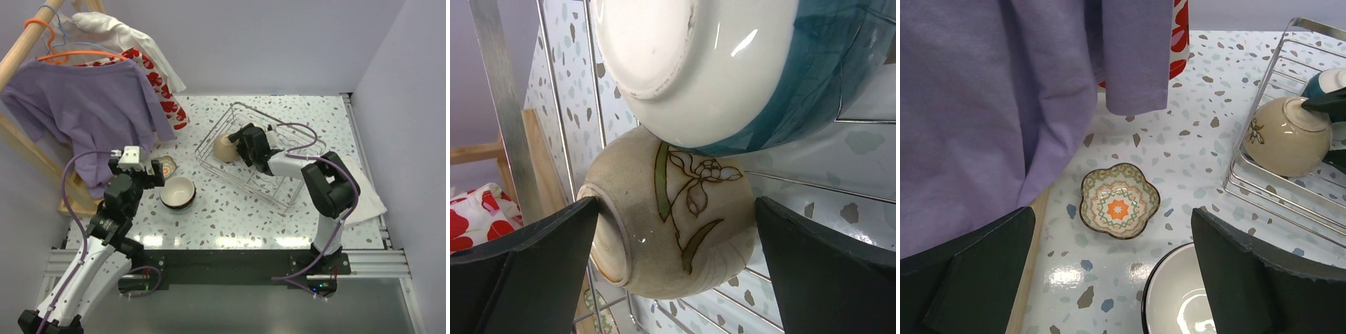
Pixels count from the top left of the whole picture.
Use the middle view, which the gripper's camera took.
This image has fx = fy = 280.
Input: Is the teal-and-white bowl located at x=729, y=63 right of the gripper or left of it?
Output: right
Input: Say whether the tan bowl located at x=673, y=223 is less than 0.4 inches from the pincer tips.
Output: no
